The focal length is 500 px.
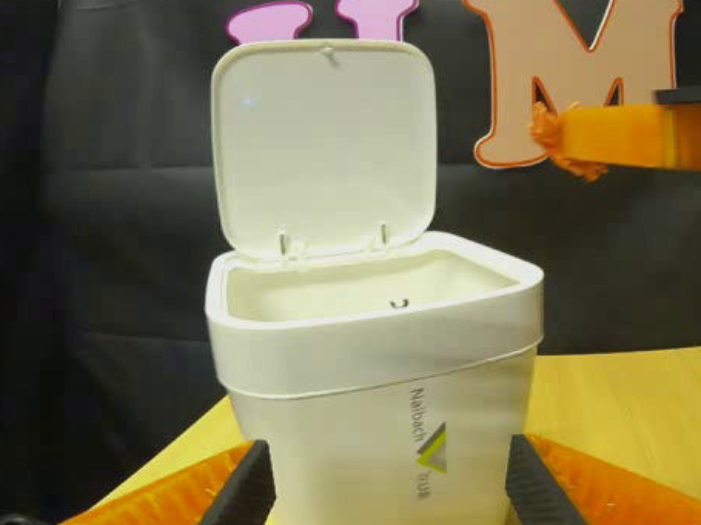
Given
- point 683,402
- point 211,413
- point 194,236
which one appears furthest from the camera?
point 194,236

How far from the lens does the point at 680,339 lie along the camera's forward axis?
649 millimetres

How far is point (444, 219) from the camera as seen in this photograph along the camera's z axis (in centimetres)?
70.0

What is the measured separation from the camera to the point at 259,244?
16.11 inches

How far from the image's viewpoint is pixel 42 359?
2.829 feet

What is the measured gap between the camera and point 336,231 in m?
0.426

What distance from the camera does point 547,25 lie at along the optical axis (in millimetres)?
544

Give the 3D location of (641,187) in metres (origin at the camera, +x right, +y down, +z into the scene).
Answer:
(0.416, -0.115, 0.601)

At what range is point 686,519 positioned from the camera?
76 mm

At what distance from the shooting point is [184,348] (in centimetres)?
88.5

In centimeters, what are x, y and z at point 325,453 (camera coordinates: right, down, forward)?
(-1.6, 12.5, 26.2)

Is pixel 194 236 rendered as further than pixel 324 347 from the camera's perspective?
Yes

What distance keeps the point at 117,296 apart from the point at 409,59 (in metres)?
0.767

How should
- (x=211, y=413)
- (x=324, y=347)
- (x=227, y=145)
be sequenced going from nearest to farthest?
(x=324, y=347) < (x=227, y=145) < (x=211, y=413)

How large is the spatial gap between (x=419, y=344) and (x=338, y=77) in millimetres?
259

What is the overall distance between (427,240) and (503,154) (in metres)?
0.283

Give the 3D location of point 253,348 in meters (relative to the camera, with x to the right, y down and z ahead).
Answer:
(-0.049, 0.050, 0.242)

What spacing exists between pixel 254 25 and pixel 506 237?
1.794ft

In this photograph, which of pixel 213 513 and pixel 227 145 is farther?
pixel 227 145

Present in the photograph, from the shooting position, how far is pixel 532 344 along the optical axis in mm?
276

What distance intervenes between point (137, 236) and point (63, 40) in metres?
0.500

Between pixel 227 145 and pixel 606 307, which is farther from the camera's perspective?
pixel 606 307

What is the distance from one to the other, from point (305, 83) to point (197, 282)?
1.829 ft
